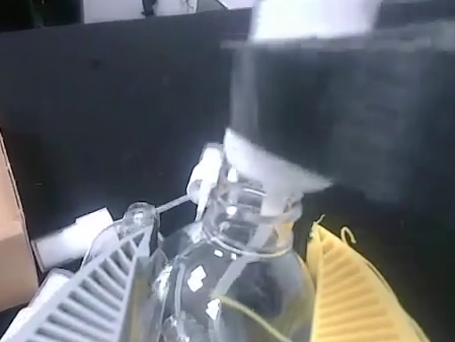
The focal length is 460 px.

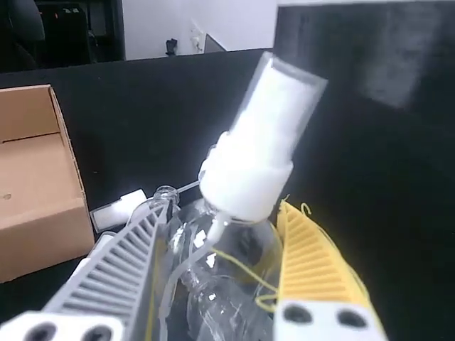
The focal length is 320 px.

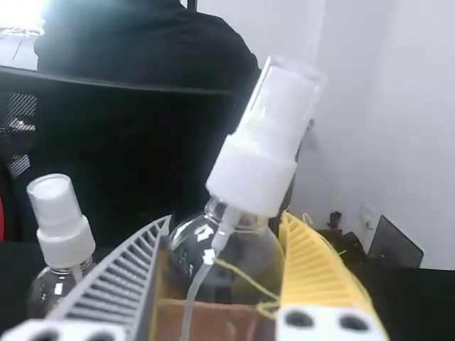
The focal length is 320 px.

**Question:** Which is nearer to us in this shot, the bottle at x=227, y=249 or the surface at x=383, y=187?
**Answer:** Should be the bottle at x=227, y=249.

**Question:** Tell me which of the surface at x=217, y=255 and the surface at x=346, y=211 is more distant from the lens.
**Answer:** The surface at x=346, y=211, by depth.

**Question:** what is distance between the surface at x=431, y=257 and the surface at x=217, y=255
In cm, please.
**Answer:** They're about 111 cm apart.

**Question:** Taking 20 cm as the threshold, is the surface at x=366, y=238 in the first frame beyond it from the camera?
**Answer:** yes

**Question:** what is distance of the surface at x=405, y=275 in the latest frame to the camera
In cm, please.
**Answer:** The surface at x=405, y=275 in the latest frame sits about 38 cm away.

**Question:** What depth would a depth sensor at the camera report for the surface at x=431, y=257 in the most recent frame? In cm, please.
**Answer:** About 97 cm from the camera.

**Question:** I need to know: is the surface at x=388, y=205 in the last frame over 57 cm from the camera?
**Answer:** yes

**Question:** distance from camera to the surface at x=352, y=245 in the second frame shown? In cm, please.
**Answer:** Approximately 29 cm.

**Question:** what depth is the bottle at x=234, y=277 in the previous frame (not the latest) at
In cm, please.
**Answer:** It's roughly 10 cm from the lens.

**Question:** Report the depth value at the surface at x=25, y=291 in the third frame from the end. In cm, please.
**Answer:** Looks like 25 cm.

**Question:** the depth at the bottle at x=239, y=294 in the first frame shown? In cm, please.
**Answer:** About 11 cm.

